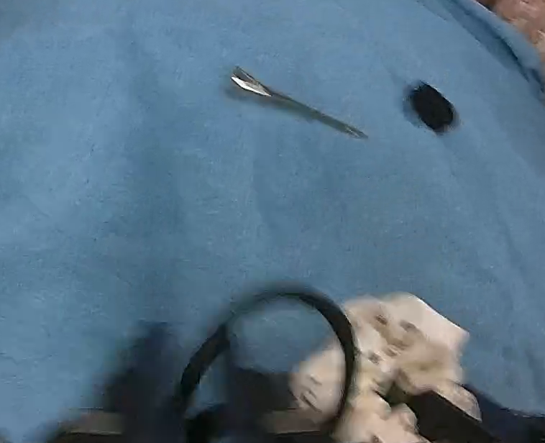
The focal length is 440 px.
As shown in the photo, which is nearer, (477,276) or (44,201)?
(44,201)

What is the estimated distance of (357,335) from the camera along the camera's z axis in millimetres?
159

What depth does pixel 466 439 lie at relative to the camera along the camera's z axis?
0.452 ft

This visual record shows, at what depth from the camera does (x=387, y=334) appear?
0.16 meters

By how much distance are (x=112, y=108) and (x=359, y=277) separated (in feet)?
0.42

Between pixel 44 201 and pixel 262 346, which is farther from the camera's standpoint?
pixel 262 346

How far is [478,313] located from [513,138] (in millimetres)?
209

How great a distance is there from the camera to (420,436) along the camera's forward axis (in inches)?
5.79

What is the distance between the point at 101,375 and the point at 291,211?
10.5cm

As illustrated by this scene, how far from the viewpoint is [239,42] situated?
228mm

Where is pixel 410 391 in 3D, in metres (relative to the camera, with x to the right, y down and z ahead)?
(0.053, 0.062, 0.151)

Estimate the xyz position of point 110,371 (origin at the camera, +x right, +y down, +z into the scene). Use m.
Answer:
(-0.048, 0.046, 0.122)

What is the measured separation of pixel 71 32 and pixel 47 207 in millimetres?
93

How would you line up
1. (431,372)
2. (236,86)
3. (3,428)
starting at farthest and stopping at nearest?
(236,86) > (431,372) > (3,428)

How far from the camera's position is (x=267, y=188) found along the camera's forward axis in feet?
0.62

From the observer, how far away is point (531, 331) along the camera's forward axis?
0.25m

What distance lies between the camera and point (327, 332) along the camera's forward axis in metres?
0.17

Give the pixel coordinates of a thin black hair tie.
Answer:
[340,323]
